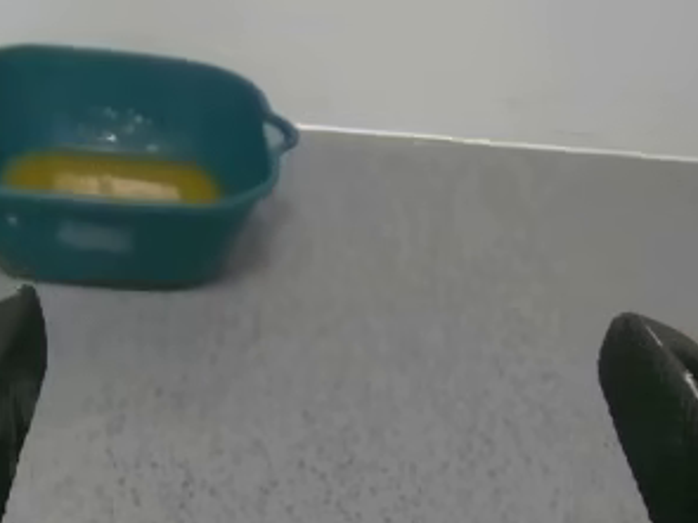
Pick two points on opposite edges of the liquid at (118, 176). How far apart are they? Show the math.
True span: about 15.3 cm
Edges: (4, 168), (216, 184)
Apparent span = sqrt((216 - 4)^2 + (184 - 168)^2) = 213 px
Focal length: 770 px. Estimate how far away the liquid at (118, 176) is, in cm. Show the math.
Depth = focal length * true span / apparent span = 770 * 15.3 / 213 = 55.3 cm
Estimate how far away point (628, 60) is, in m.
0.69
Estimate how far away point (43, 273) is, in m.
0.47
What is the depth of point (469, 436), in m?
0.43
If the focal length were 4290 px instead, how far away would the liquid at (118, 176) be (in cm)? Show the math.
Depth = focal length * true span / apparent span = 4290 * 15.3 / 213 = 308.2 cm
